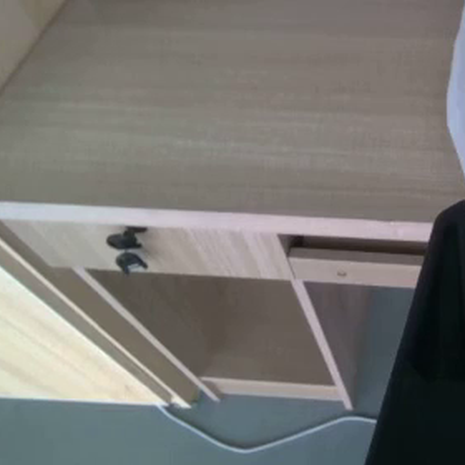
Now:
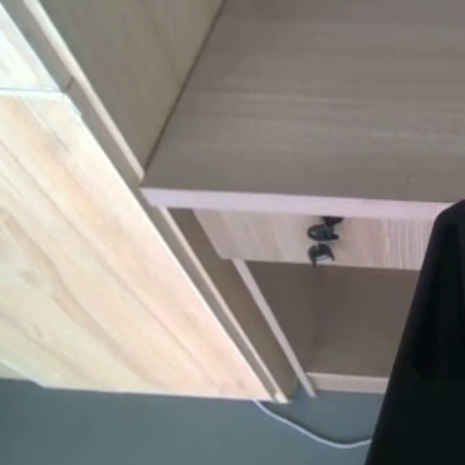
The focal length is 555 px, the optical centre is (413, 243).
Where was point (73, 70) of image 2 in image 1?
out of view
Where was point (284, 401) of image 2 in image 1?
[185, 405]
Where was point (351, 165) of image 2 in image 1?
[142, 174]
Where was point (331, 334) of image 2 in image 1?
[229, 339]
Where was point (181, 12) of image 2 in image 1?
out of view
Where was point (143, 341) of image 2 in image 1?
[12, 348]
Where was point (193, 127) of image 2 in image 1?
out of view
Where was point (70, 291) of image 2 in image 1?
out of view
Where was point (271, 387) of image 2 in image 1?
[164, 393]
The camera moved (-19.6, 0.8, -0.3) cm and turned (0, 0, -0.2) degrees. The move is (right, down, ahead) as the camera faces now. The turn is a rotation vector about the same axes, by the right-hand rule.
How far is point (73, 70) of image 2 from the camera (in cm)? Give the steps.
Match in image 1: out of view, so can't triangulate
Estimated depth ≈ 42.5 cm
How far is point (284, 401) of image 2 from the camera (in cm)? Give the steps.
Match in image 1: (185, 405)
Lens distortion: small
With the camera's turn undone = (185, 405) rotated by (0, 0, 0.2) degrees = (184, 404)
Parallax in x = 184 - 284 = -100 px
Pixels from centre = 184 - 413 = -229 px
Depth = (focal length × move right - pixels from centre × move ahead) / parallax = (555 × (-19.6) - (-229) × (-0.3)) / (-100) = (-10878 - 68.7) / (-100) = -10946.7 / (-100) = 109.5 cm
